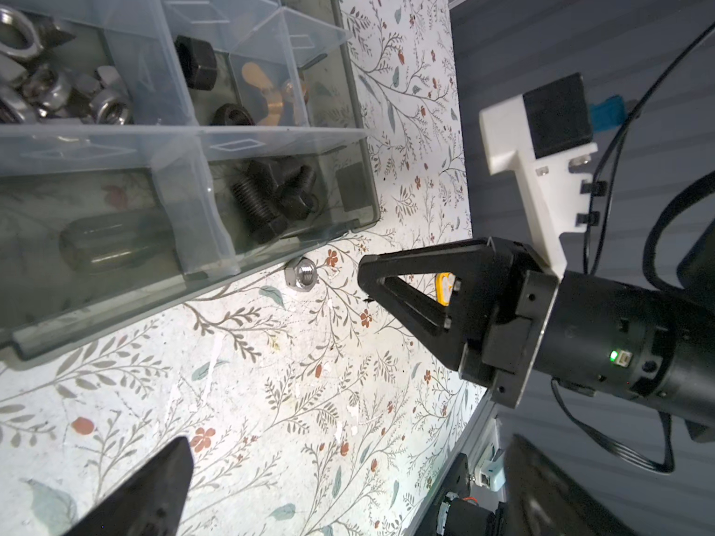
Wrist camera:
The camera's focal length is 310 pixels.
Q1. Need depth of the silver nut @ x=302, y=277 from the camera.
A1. 0.247 metres

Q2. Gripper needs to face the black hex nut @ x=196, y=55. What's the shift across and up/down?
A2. left by 0.081 metres, up by 0.111 metres

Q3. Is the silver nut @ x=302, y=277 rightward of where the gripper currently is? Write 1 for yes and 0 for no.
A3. 0

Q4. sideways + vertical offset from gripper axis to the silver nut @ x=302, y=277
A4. left by 0.033 metres, down by 0.025 metres

